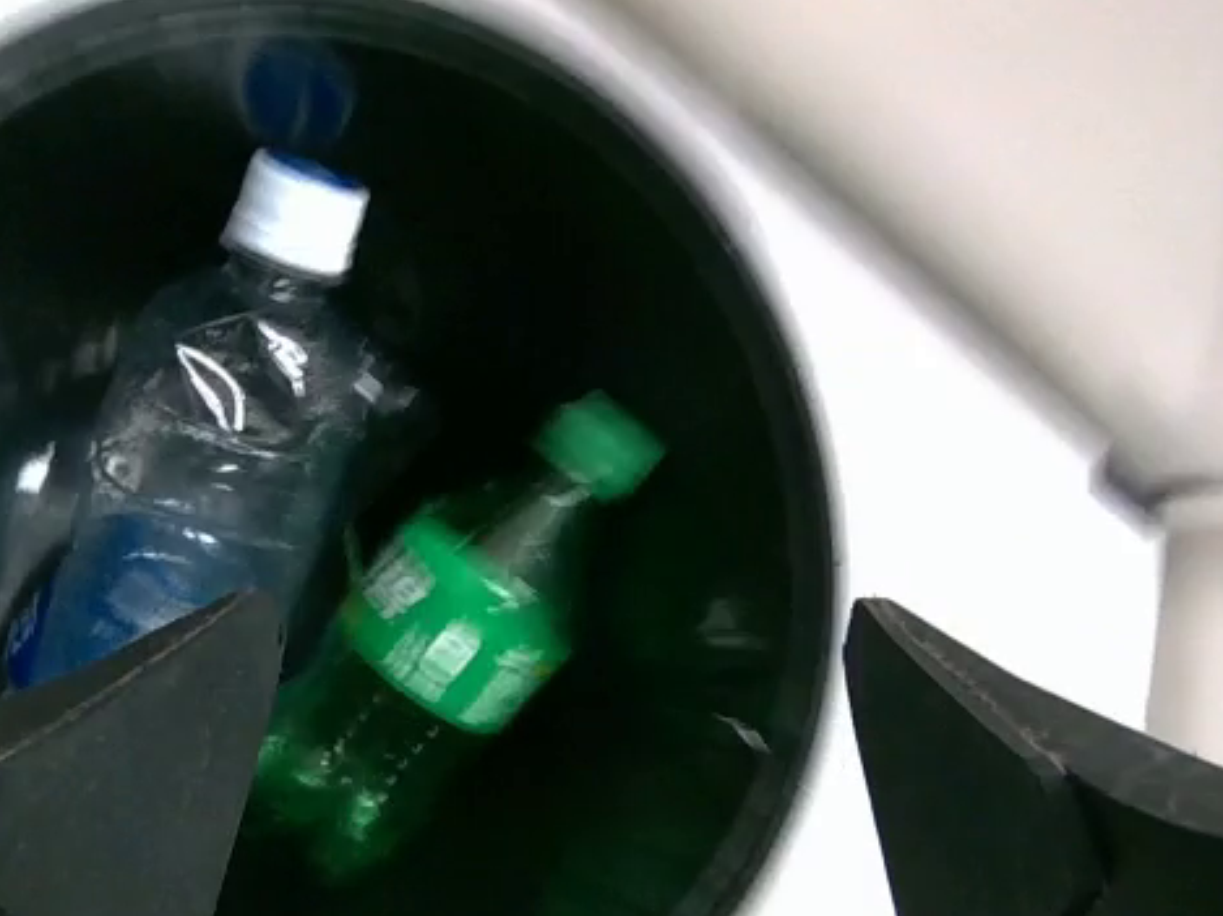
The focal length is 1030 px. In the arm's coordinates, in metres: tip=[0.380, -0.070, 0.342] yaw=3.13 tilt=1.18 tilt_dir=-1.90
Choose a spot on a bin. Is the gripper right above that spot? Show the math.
Bin: at (546, 259)
Where the gripper would land: (80, 664)
Gap right in the picture: about 0.071 m
Gap up in the picture: about 0.113 m
Picture right, in the arm's axes = (cos(yaw), sin(yaw)) = (cos(3.13), sin(3.13)) = (-1.000, 0.012)
Picture up, in the arm's axes = (-sin(yaw), cos(yaw)) = (-0.012, -1.000)
Move = gap right * picture right + gap up * picture up = 0.071 * (-1.000, 0.012) + 0.113 * (-0.012, -1.000) = (-0.072, -0.112) m
Target = tip + move = (0.380, -0.070) + (-0.072, -0.112) = (0.308, -0.182) m
Length of the move = sqrt((-0.072)^2 + (-0.112)^2) = 0.133 m
Lined up (within 0.02 m)? 0.133 >= 0.02, so no
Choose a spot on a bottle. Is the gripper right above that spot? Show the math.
Bottle: at (452, 630)
Where the gripper would land: (80, 664)
Gap right in the picture: about 0.062 m
Gap up in the picture: about 0.008 m
Picture right, in the arm's axes = (cos(yaw), sin(yaw)) = (cos(3.13), sin(3.13)) = (-1.000, 0.012)
Picture up, in the arm's axes = (-sin(yaw), cos(yaw)) = (-0.012, -1.000)
Move = gap right * picture right + gap up * picture up = 0.062 * (-1.000, 0.012) + 0.008 * (-0.012, -1.000) = (-0.062, -0.007) m
Target = tip + move = (0.380, -0.070) + (-0.062, -0.007) = (0.318, -0.077) m
Length of the move = sqrt((-0.062)^2 + (-0.007)^2) = 0.062 m
Lined up (within 0.02 m)? 0.062 >= 0.02, so no
